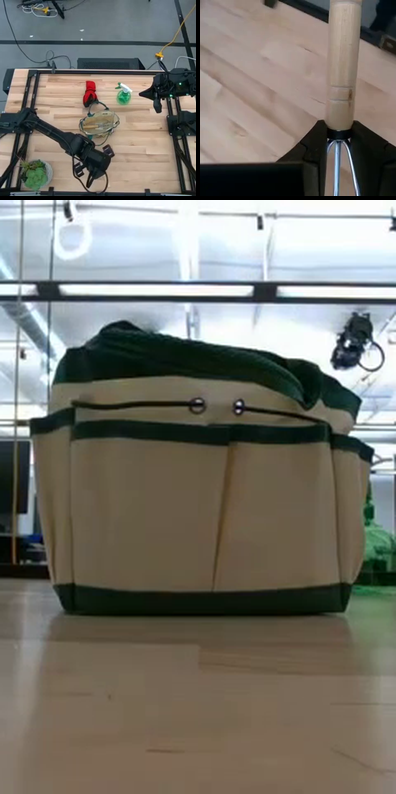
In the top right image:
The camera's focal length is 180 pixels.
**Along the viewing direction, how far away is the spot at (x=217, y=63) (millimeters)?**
~383 mm

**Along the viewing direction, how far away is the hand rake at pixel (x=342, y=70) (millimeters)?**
~91 mm

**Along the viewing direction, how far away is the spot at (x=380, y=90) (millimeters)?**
~262 mm

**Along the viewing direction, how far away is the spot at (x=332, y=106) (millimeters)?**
~95 mm

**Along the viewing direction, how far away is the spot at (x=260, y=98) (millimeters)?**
~340 mm

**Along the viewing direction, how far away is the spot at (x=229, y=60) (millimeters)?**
~373 mm

